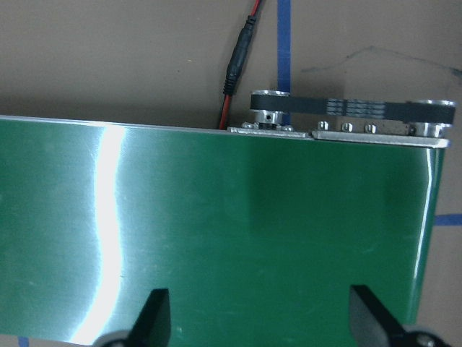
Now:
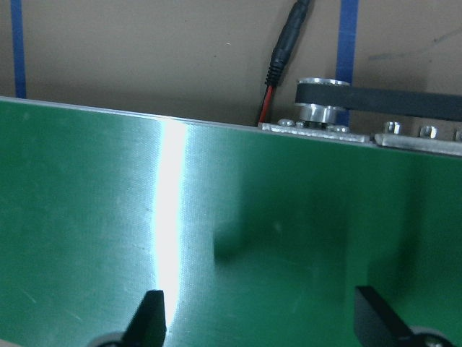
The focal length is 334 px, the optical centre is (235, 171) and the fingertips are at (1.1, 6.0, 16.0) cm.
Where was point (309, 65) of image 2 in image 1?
[257, 77]
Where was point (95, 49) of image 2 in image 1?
[66, 67]
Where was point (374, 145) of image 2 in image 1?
[312, 139]
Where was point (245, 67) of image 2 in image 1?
[205, 80]
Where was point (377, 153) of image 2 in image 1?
[314, 145]
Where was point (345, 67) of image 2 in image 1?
[284, 78]
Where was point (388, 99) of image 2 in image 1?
[318, 105]
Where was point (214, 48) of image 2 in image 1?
[177, 64]
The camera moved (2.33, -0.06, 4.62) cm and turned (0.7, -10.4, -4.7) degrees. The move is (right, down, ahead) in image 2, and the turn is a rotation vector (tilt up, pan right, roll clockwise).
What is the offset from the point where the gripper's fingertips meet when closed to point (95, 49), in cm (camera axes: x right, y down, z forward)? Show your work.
Same point in image 1: (66, 67)
Lens distortion: small
Without the rotation = (66, 67) rotated by (-0.7, 10.4, 4.7) degrees = (145, 68)
Shift in x = 145 - 95 = 50 px
Pixels from centre = 145 - 235 = -90 px
Depth = (focal length · move right - pixels from centre · move ahead) / shift = (334 · 2.33 - (-90) · 4.62) / 50 = (778.22 - (-415.8)) / 50 = 1194.02 / 50 = 23.9 cm
Right of the camera = (x - centre x) · depth / focal length = (95 - 235) · 23.9 / 334 = -10.0 cm
Down from the camera = (y - centre y) · depth / focal length = (49 - 171) · 23.9 / 334 = -8.7 cm
Offset = (right, down, depth) - fingertips = (-10.0, -8.7, 23.9) - (1.1, 6.0, 16.0) = (-11.1, -14.7, 7.9) cm
Is that point where the fingertips would close? no
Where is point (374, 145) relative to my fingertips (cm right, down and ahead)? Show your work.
Same point in image 1: (312, 139)
Lens distortion: small
Without the rotation = (312, 139) rotated by (-0.7, 10.4, 4.7) degrees = (382, 151)
Shift in x = 382 - 374 = 8 px, too small to triangulate
Estimated depth ≈ 14.2 cm
Right of the camera = (x - centre x) · depth / focal length = (374 - 235) · 14.2 / 334 = 5.9 cm
Down from the camera = (y - centre y) · depth / focal length = (145 - 171) · 14.2 / 334 = -1.1 cm
Offset = (right, down, depth) - fingertips = (5.9, -1.1, 14.2) - (1.1, 6.0, 16.0) = (4.8, -7.1, -1.8) cm
Is that point where the fingertips would close? no
